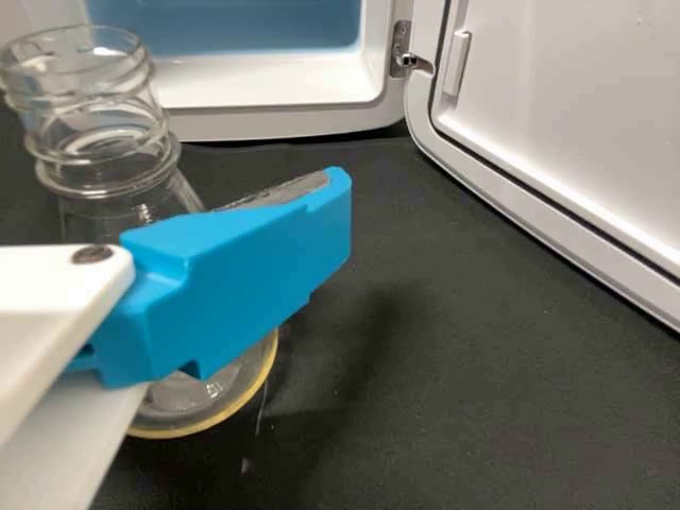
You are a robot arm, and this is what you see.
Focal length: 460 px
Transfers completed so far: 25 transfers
Which is closest to the camera between the spot at (555, 124) and the spot at (15, 230)? Answer in a sentence. The spot at (555, 124) is the nearer one.
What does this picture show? A blue-tipped gripper is next to a clear glass flask on a dark surface, in front of a small white appliance with its door open.
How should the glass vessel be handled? Gently, with a steady, light grip
Could you figure out which of the spot at (617, 166) and the flask near (90, 96) is farther away? Answer in a sentence. The spot at (617, 166) is further.
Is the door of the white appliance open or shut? Open
Of the spot at (677, 43) and the spot at (507, 325), which has the smaller depth? Answer in a sentence. The spot at (677, 43) is closest.
So how far away from us is the spot at (571, 201) in this picture (cm)? Tell me briefly. Around 22.8 cm.
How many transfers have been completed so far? So far, 25 transfers have been completed.
